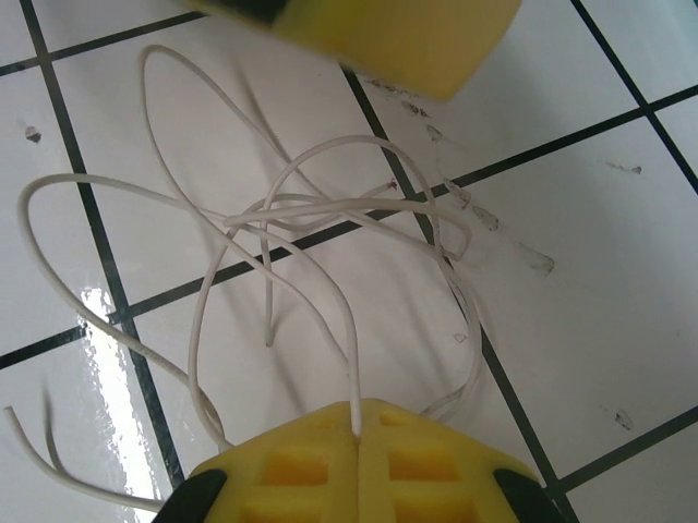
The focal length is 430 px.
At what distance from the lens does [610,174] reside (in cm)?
15.5

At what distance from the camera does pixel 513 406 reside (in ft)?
0.435

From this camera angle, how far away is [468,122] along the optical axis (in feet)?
0.514

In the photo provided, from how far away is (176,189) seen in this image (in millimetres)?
143

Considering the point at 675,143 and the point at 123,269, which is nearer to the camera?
the point at 123,269

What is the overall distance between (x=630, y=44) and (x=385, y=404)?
177mm

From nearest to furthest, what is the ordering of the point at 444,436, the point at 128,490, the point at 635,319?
the point at 444,436 < the point at 128,490 < the point at 635,319

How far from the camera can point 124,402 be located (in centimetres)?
12.6

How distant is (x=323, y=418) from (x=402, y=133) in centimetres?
10.8

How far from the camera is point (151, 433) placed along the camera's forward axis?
0.125m

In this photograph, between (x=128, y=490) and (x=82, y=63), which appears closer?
(x=128, y=490)

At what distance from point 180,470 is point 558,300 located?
128 mm

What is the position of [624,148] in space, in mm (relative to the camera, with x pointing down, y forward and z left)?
(-43, 158, -102)

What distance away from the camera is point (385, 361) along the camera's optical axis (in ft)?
0.439

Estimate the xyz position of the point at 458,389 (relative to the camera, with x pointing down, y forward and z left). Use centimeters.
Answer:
(3.8, 13.3, -3.4)

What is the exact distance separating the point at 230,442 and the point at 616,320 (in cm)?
12.9

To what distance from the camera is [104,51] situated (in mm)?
155
